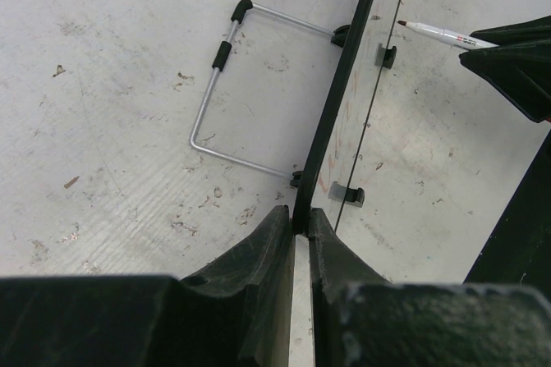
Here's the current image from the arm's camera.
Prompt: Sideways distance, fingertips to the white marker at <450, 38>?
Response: Around 10.9 cm to the right.

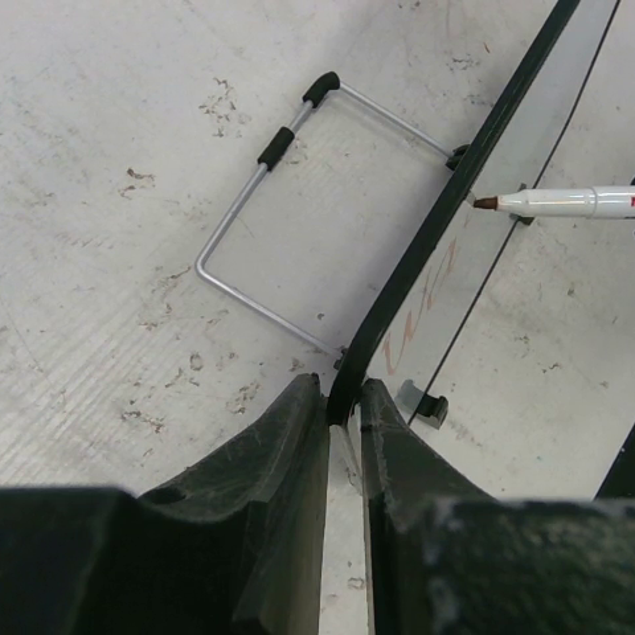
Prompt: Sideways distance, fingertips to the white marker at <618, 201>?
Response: Around 8.2 cm to the right.

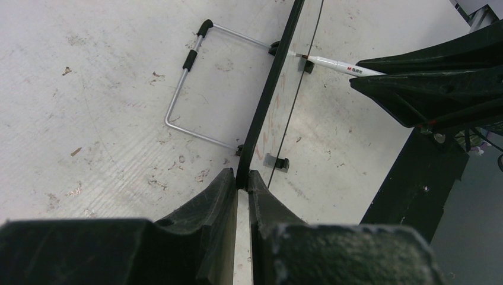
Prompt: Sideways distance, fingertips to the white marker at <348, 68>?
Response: Around 10.2 cm to the right.

